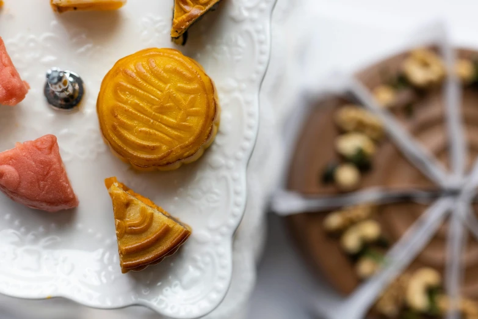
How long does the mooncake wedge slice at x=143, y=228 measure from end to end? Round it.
about 5 centimetres
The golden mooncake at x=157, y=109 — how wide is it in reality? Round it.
about 6 centimetres
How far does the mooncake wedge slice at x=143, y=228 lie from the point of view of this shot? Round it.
about 32 centimetres
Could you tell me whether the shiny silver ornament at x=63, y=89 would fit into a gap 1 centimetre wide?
no
